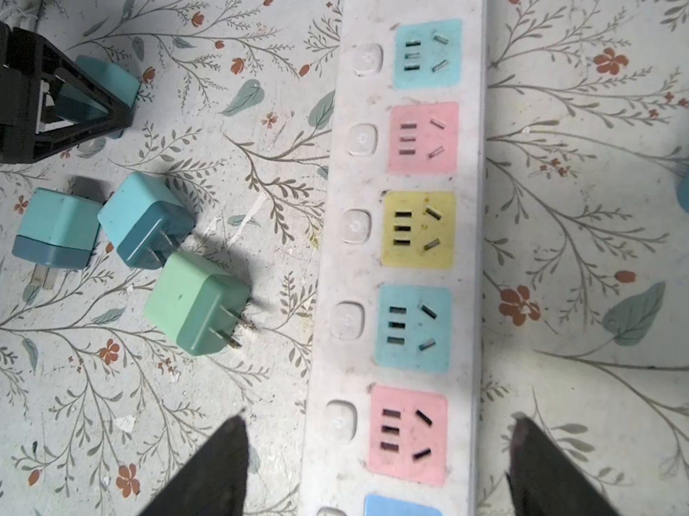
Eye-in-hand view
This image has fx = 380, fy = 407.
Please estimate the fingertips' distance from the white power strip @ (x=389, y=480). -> 9 cm
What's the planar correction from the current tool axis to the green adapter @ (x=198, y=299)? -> 10 cm left, 4 cm down
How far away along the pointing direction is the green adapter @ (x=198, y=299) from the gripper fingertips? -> 11 cm
